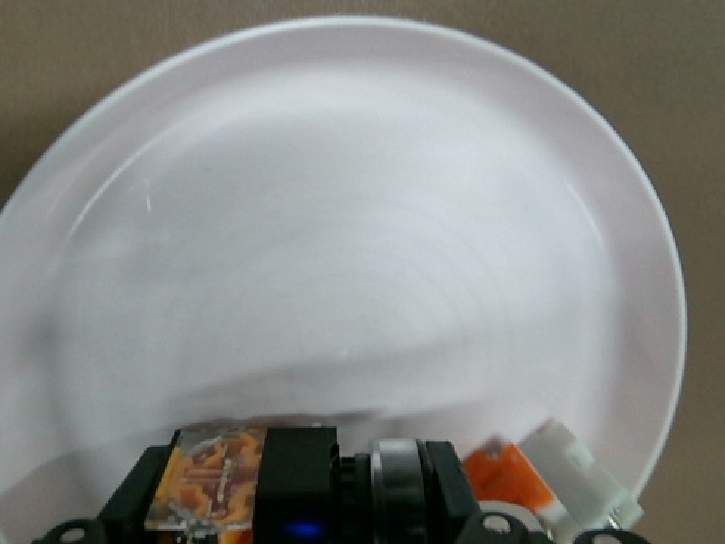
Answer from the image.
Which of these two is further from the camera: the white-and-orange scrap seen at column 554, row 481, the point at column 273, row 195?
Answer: white-and-orange scrap seen at column 554, row 481
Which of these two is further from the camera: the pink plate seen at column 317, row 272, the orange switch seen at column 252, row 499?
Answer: pink plate
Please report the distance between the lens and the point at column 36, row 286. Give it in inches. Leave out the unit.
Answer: 5.1
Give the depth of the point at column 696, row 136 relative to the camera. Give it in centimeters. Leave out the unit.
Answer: 16.4
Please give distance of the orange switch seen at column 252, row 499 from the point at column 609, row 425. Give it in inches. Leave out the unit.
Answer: 4.3
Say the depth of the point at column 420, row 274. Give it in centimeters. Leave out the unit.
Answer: 15.5
